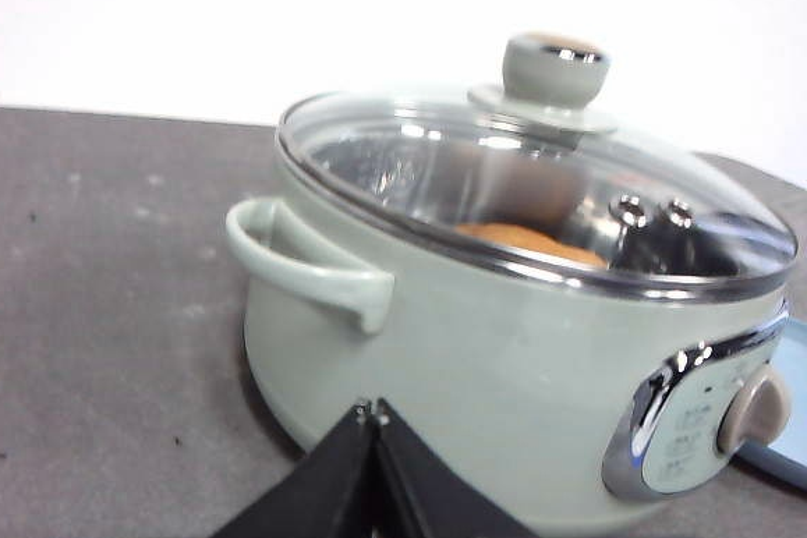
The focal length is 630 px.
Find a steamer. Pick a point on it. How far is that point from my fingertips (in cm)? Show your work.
Where the fingertips would meet: at (370, 419), depth ≈ 13.3 cm
Steamer: at (473, 363), depth ≈ 22.1 cm
Ahead = object depth − fingertip depth = 22.1 − 13.3 = 8.8 cm
Right of the fingertips ≈ 3.6 cm
Down from the fingertips ≈ -0.2 cm
Straight-line distance = √(ahead² + right² + down²) = √(8.8² + 3.6² + (-0.2)²) = 9.5 cm
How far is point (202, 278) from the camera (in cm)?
43.5
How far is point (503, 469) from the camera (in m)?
0.23
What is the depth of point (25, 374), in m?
0.32
